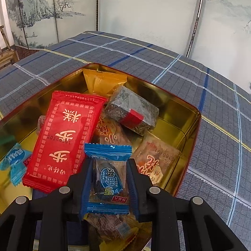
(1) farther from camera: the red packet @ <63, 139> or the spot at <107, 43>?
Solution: the spot at <107, 43>
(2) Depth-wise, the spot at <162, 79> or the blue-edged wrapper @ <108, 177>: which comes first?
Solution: the blue-edged wrapper @ <108, 177>
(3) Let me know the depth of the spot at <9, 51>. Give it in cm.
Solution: 116.6 cm
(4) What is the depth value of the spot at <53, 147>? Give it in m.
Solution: 0.115 m
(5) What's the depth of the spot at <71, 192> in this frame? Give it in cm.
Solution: 7.2 cm
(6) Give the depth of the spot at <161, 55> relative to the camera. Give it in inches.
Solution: 15.3 in
